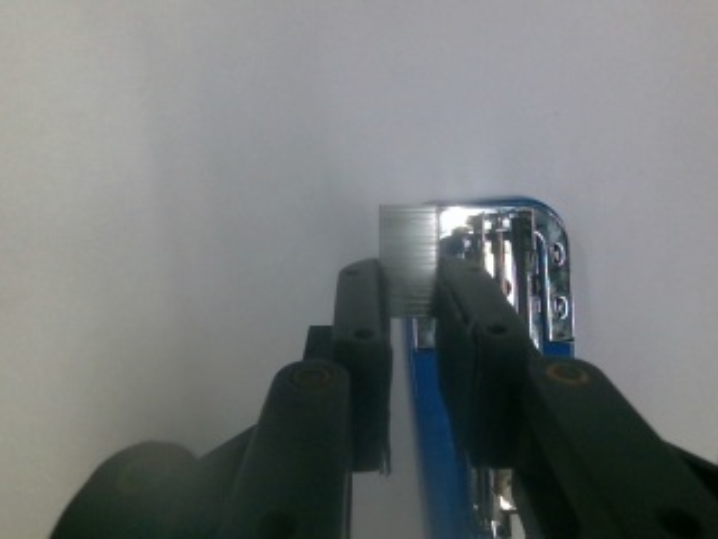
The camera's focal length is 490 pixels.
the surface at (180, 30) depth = 7 in
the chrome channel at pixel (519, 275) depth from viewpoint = 6 in
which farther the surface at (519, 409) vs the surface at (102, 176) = The surface at (102, 176)
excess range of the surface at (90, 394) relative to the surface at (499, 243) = 1 in
